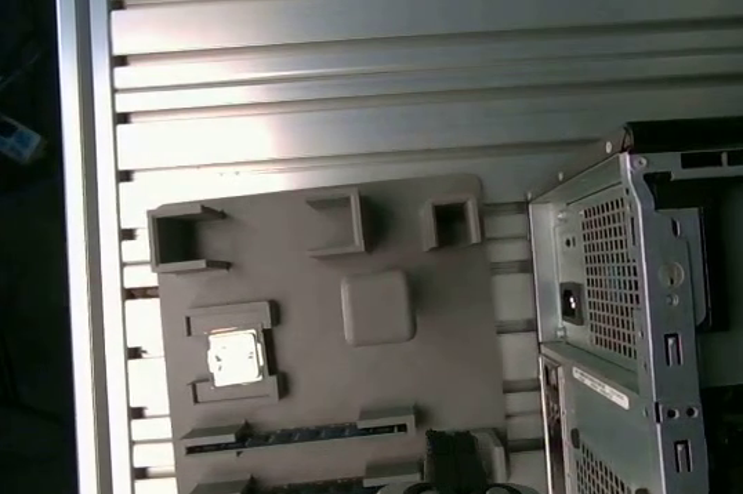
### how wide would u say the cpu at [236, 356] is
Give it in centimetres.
3.6 cm, roughly.

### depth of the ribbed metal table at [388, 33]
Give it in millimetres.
About 374 mm from the camera.

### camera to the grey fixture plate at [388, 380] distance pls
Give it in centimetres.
Looks like 35.8 cm.

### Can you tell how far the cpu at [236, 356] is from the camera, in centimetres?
It's 34.5 cm away.

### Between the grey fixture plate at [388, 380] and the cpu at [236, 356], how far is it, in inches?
Roughly 3.9 in in a straight line.

